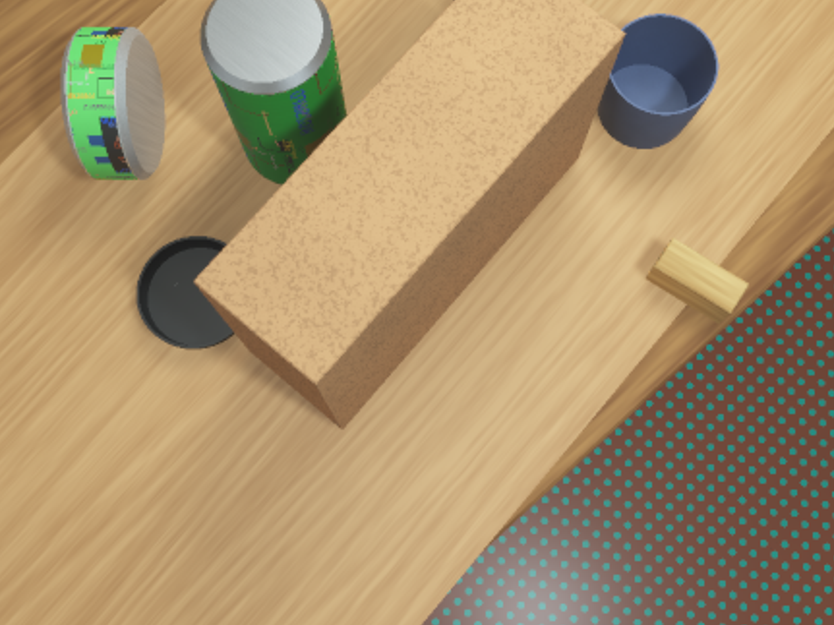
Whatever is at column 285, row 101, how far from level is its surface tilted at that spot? roughly 89 deg
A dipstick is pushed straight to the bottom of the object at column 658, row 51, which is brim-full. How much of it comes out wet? roughly 0.05 metres
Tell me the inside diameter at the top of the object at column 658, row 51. roughly 0.06 metres
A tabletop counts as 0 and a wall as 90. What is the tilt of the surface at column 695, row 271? roughly 0 deg
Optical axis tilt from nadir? roughly 15 deg
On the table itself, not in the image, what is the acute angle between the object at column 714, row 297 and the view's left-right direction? roughly 34 deg
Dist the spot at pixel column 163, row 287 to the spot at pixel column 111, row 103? roughly 0.11 metres
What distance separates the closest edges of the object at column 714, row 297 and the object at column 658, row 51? roughly 0.06 metres
